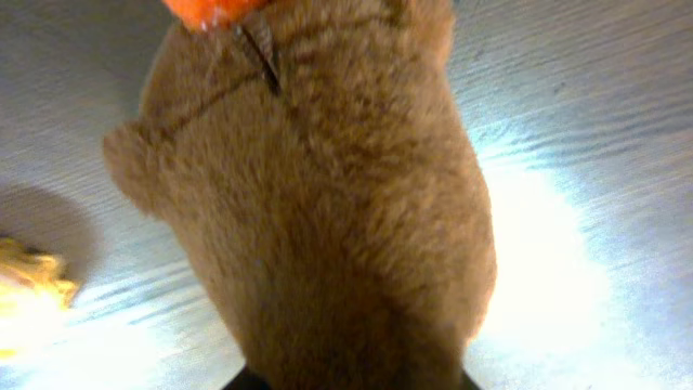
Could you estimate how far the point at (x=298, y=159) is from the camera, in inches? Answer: 2.9 in
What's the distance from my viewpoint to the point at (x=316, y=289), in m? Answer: 0.069 m
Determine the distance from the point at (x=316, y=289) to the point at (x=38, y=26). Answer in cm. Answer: 13.6 cm
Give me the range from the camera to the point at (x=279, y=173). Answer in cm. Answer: 7.4 cm
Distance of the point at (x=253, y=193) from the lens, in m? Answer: 0.075 m
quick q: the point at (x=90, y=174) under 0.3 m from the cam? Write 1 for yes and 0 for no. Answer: 1
